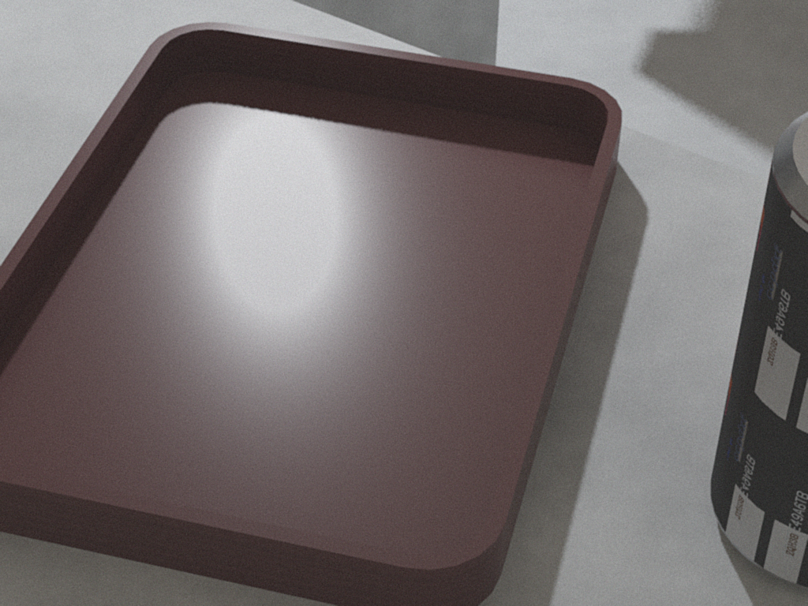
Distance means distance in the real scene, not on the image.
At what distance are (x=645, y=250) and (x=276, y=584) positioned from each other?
0.601ft

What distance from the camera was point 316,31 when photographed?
0.67m

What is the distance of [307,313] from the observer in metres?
0.55

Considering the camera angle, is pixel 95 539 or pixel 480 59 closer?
pixel 95 539

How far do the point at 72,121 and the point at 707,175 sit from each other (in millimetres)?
225

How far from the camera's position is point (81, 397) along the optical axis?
51.7 cm

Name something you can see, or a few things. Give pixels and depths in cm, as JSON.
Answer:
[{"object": "tray", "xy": [301, 315], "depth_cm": 54.5}]

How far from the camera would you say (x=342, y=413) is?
0.51 metres

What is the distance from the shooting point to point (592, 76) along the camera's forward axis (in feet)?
3.18

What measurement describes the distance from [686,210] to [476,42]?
34.5 cm

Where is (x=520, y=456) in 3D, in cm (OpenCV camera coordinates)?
(3.2, 4.2, 47.6)

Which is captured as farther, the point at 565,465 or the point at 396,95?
the point at 396,95

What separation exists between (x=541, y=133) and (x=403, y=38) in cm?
29.1

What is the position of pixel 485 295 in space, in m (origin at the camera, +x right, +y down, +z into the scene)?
(0.026, -0.002, 0.554)

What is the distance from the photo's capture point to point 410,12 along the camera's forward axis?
88.7cm

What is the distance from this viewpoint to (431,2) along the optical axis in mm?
888

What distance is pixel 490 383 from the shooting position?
524 millimetres

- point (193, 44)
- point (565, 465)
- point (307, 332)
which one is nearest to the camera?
point (565, 465)
